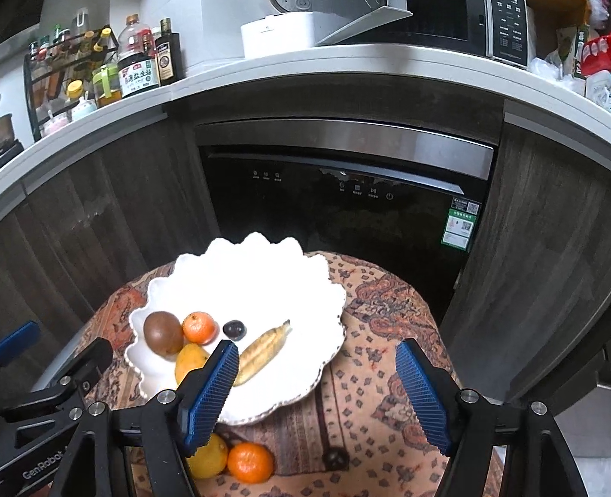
What's the depth of point (439, 389) in this frame? Round it. Answer in a sentence.
=> Relative to the camera, point (439, 389) sits at a depth of 7 centimetres.
What's the as-the-crow-flies distance from point (158, 167) to the white scalloped plate @ (253, 268)? Round it. Answer in a sentence.
=> The vector from point (158, 167) to the white scalloped plate @ (253, 268) has a length of 37 centimetres.
Checking: how far is the white scalloped plate @ (253, 268) from my camera right now? Round it. Answer in a sentence.
=> From the lens, the white scalloped plate @ (253, 268) is about 40 centimetres away.
How far off is point (493, 209) from whoever took this picture? Round it. Answer in a sentence.
=> Point (493, 209) sits 31 centimetres from the camera.
How distant is point (197, 211) from point (439, 389)? Round it. Answer in a sentence.
=> The segment joining point (439, 389) and point (197, 211) has a length of 71 centimetres.
What depth does the camera see point (186, 292) at? Round it. Answer in a sentence.
=> The distance between the lens and point (186, 292) is 37 centimetres.
